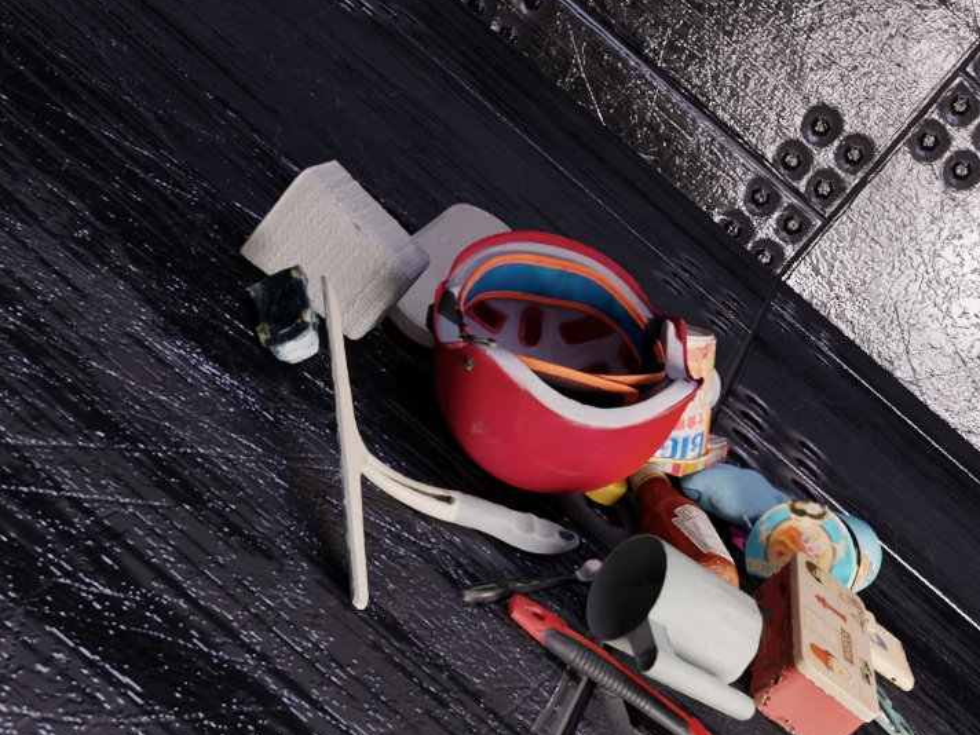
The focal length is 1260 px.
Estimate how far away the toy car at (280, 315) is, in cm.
92.1
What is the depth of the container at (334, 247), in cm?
102.0
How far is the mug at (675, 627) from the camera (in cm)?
90.0
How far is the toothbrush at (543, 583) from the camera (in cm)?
88.7
